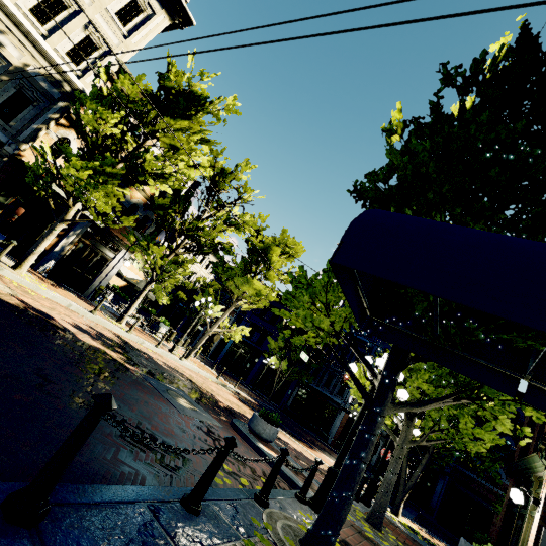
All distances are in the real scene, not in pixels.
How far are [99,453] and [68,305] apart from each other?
9.74 m

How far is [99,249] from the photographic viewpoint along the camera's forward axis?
17.3 meters

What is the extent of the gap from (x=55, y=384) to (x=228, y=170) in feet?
42.8

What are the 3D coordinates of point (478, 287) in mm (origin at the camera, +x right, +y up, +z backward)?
(1736, -117, -2711)

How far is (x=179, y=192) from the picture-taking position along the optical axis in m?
16.0

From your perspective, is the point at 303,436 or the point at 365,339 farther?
the point at 365,339

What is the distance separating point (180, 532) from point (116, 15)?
18728mm

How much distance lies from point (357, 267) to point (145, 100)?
11266 millimetres

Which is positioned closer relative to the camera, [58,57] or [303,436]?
[58,57]

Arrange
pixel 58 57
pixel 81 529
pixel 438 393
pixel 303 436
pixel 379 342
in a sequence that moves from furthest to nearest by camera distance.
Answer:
pixel 379 342 → pixel 303 436 → pixel 58 57 → pixel 438 393 → pixel 81 529

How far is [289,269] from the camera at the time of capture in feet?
70.2

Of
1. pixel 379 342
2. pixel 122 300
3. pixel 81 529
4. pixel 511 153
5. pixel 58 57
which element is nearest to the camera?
pixel 81 529

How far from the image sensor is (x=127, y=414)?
590 cm

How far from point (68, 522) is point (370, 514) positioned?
29.9ft

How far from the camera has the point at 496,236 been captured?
10.2ft

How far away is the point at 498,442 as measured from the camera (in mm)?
8806

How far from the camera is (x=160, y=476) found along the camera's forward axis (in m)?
4.50

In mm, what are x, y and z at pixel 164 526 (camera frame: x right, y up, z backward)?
(-1034, -2405, -3263)

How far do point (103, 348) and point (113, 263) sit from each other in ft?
31.8

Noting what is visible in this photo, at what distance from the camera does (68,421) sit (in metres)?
4.33

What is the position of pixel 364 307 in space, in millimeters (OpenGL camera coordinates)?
(1346, -498, -4761)

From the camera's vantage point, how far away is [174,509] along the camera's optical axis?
12.0ft

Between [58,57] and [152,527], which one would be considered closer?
[152,527]
